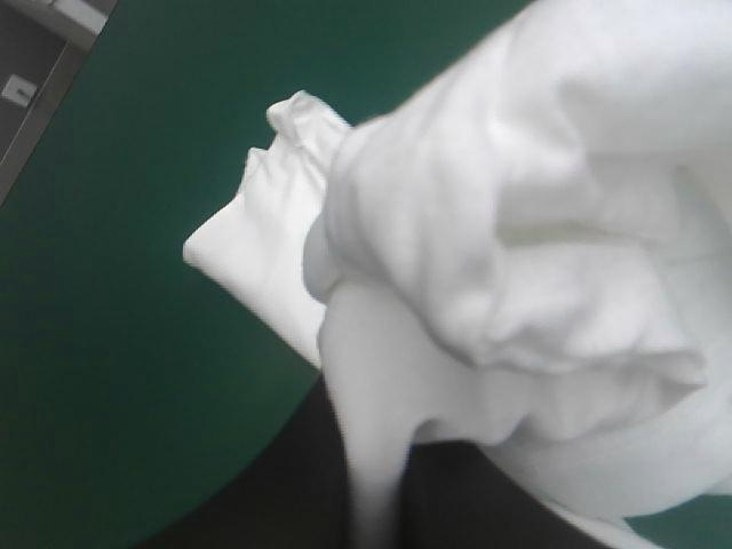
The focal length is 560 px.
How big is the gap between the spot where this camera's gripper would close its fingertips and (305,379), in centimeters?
27.0

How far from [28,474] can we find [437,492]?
54.0 centimetres

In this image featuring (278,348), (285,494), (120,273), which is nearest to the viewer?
(285,494)

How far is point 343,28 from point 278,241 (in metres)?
0.200

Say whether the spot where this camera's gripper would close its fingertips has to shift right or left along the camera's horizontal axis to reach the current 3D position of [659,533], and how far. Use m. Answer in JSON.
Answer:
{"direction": "right", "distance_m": 0.138}

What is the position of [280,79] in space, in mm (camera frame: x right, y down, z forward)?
(-72, -144, 483)

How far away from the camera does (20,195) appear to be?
0.624 m

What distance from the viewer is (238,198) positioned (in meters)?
0.420

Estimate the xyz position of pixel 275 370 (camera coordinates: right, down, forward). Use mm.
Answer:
(-63, 86, 399)

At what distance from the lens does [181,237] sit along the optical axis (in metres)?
0.484

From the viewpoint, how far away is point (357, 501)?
0.086m

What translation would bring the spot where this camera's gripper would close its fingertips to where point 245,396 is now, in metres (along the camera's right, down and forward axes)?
(-0.087, 0.074, 0.283)

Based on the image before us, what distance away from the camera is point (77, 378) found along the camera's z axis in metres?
0.496

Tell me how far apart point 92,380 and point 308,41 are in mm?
343

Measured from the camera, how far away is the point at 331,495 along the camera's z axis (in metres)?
0.070

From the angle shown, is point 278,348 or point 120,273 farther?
point 120,273

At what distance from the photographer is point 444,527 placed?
0.205ft

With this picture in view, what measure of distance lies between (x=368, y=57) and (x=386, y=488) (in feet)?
1.329

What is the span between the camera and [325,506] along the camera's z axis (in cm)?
6.7

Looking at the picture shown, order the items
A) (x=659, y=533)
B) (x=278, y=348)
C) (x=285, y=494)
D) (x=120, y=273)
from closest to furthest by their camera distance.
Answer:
(x=285, y=494) < (x=659, y=533) < (x=278, y=348) < (x=120, y=273)

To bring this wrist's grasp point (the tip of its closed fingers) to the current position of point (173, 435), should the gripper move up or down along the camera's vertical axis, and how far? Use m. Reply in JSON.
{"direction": "down", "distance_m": 0.109}

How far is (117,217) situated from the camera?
53.6 cm

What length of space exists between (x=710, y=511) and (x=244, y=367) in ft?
0.958

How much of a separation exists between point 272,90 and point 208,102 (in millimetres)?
73

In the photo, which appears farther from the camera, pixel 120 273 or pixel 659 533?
pixel 120 273

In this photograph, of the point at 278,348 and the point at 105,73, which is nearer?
the point at 278,348

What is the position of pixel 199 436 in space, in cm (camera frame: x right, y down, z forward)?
(-12.1, 13.8, 41.6)
